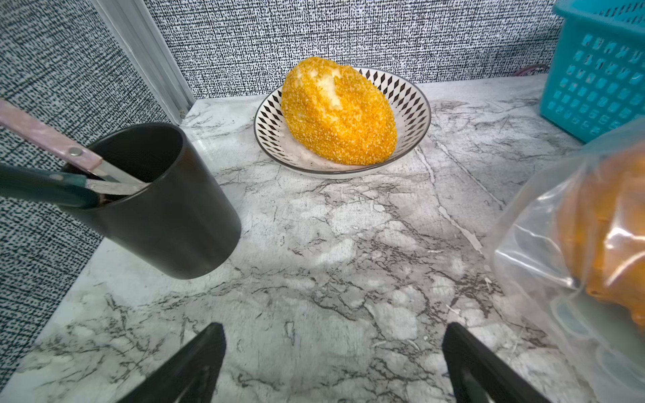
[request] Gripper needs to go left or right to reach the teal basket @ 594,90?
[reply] right
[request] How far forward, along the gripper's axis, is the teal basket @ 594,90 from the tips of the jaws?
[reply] 18.8cm
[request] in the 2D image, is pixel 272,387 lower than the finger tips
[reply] yes
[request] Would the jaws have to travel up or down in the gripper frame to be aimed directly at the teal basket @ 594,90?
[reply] up
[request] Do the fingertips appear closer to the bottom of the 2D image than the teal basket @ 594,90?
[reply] yes
